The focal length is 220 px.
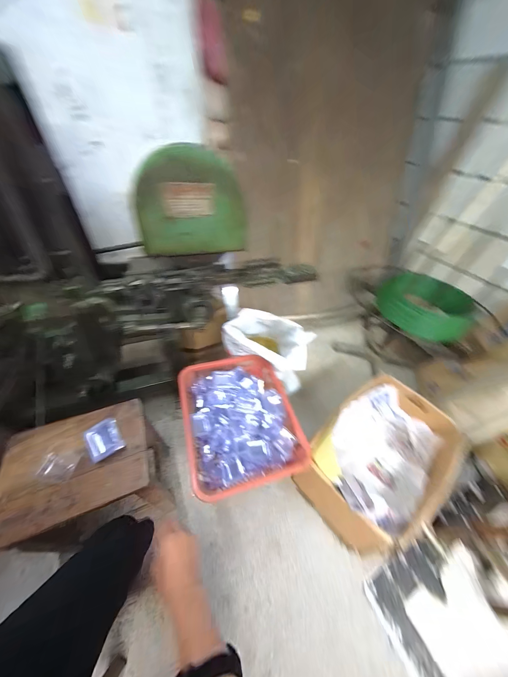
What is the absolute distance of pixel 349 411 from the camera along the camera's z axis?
3.399 feet

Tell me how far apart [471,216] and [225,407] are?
4.385ft

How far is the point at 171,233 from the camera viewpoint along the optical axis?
2.129ft

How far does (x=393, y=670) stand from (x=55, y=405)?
1.50m

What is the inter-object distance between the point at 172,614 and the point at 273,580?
34.4 cm

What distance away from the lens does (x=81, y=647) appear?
52.9cm

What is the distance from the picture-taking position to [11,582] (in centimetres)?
69.0

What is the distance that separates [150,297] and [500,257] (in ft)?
5.42

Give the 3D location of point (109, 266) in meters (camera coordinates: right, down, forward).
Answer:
(-0.533, -0.265, 0.807)

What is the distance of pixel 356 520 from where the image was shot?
0.70 meters

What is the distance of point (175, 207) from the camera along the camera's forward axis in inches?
23.92

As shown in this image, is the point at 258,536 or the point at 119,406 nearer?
the point at 119,406

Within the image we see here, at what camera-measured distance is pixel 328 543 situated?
86.1 centimetres

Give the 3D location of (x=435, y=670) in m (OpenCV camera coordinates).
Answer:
(0.582, 1.062, 0.703)

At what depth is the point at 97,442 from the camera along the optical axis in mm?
556

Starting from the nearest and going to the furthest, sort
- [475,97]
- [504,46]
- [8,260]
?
[8,260] → [504,46] → [475,97]

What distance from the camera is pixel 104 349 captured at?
0.82 metres

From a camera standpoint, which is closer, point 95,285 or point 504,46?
point 95,285

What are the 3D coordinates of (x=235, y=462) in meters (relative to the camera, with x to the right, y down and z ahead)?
(-0.066, 0.433, 0.765)

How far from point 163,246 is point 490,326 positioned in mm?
1697

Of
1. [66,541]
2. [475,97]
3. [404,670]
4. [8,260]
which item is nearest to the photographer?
[8,260]

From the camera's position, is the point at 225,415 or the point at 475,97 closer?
the point at 225,415

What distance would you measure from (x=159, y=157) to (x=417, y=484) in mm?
1382
